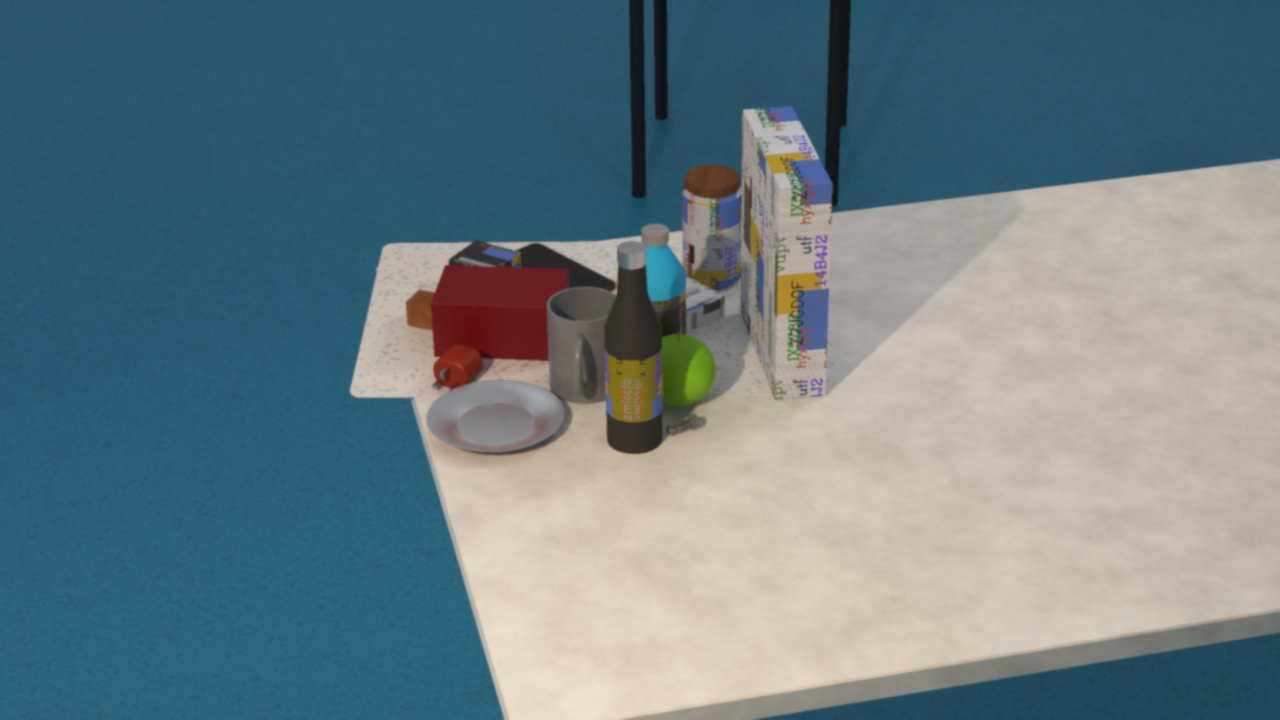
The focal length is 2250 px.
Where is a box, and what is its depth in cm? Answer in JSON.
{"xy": [785, 251], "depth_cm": 238.4}
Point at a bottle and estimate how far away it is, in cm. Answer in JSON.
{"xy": [633, 359], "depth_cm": 232.7}
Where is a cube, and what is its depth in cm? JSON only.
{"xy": [420, 310], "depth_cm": 261.2}
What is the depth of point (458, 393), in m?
2.472
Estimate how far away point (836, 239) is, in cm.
281.0
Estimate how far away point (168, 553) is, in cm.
341.6
